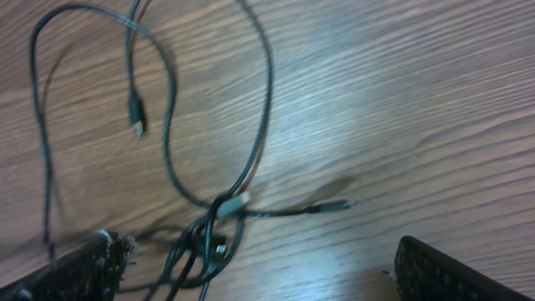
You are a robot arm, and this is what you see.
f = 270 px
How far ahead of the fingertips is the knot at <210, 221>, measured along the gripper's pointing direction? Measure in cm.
13.3

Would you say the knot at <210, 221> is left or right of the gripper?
left

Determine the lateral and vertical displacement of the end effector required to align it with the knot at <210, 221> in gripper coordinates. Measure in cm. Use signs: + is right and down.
[-5.3, 9.7]

